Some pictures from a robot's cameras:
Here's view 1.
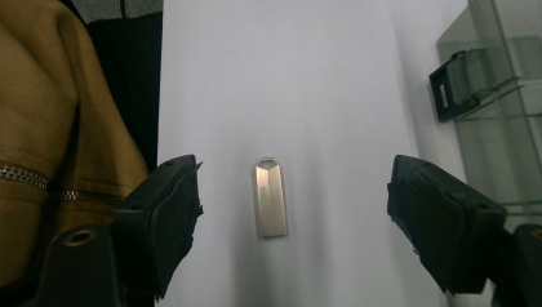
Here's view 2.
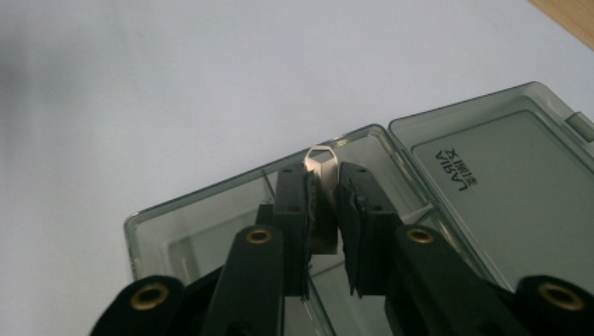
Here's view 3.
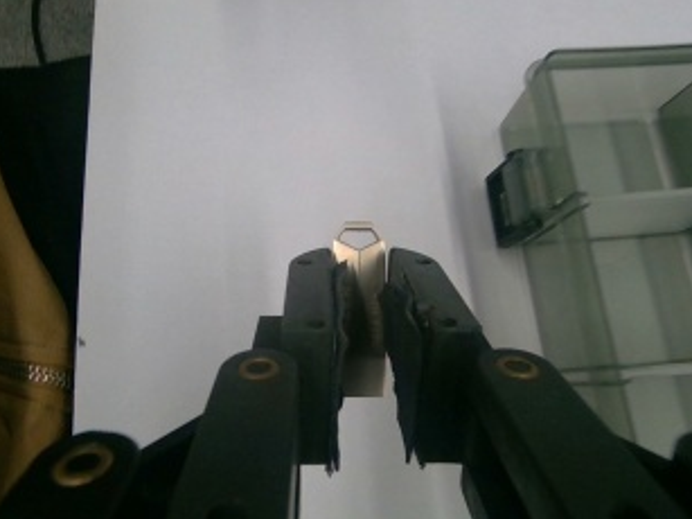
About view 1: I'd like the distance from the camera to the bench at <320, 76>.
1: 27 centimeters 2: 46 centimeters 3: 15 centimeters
3
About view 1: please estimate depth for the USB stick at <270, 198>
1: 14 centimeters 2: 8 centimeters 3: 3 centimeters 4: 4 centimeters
1
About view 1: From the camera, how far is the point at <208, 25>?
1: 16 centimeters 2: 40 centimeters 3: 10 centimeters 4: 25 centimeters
1
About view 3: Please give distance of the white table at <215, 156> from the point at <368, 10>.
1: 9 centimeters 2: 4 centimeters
1
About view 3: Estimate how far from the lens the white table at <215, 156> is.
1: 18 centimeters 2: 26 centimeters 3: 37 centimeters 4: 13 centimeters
1
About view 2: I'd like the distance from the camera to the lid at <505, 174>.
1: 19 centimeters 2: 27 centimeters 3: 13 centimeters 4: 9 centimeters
1
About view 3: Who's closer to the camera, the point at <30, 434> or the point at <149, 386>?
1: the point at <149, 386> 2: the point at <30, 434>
1
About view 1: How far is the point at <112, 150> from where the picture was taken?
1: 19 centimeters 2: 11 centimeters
1
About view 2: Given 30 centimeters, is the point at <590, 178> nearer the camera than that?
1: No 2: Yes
2
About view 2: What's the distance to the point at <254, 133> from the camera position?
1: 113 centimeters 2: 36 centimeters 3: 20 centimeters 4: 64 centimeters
3
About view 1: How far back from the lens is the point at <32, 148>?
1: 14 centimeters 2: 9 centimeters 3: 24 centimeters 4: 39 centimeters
1
